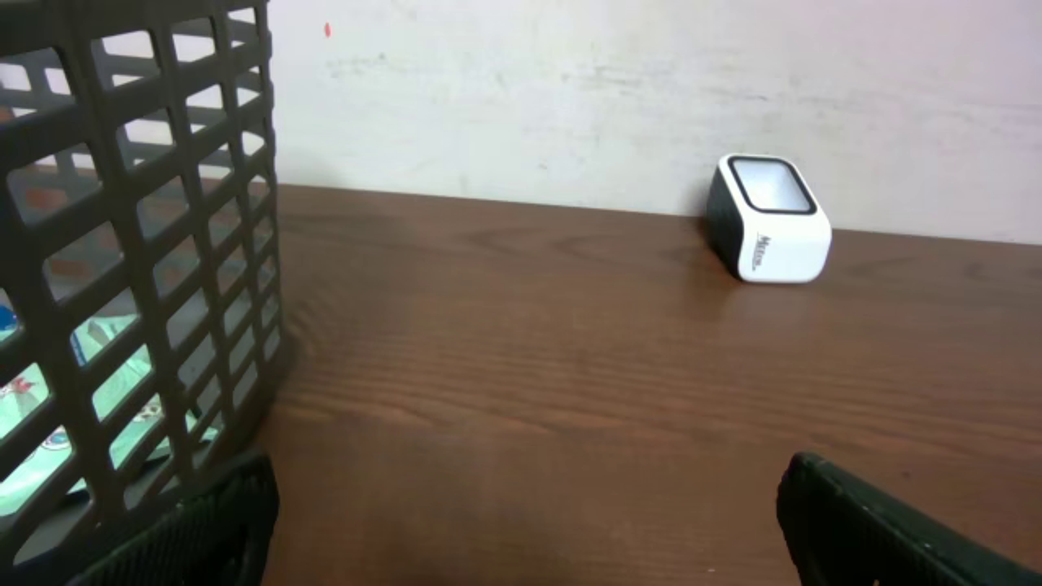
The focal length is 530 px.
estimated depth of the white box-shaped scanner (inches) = 18.9
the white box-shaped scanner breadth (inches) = 4.4
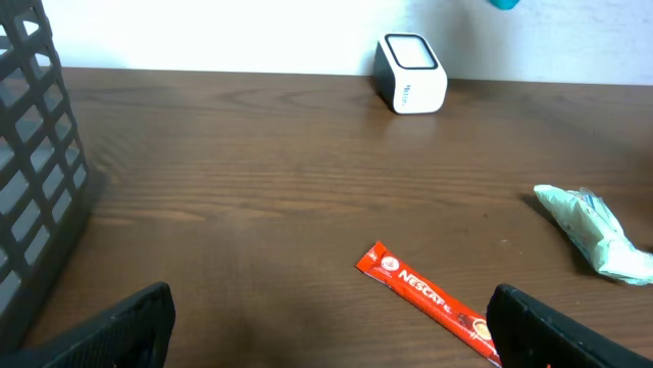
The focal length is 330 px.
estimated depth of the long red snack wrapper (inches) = 11.0
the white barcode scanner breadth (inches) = 4.6
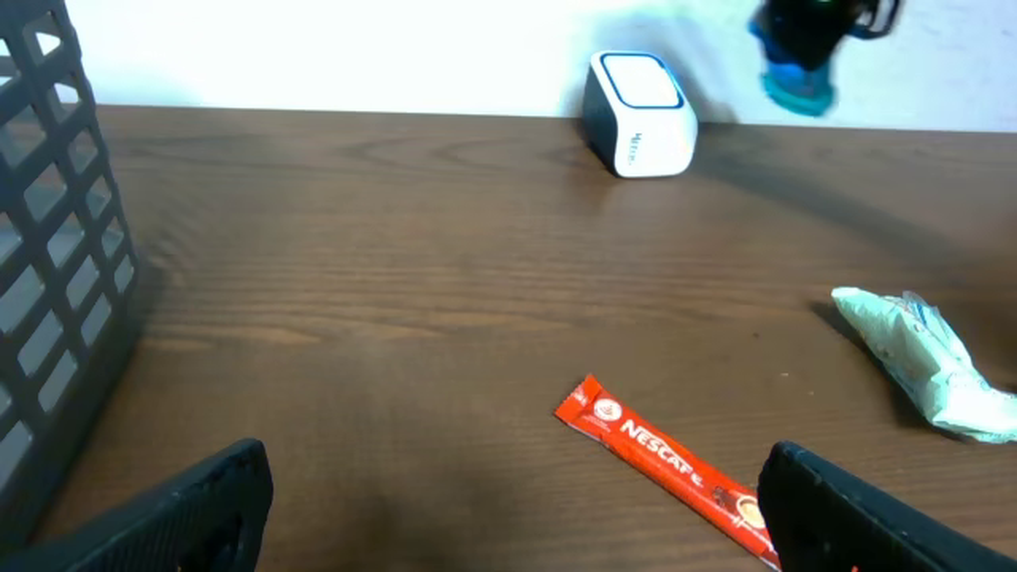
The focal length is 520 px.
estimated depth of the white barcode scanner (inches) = 19.1
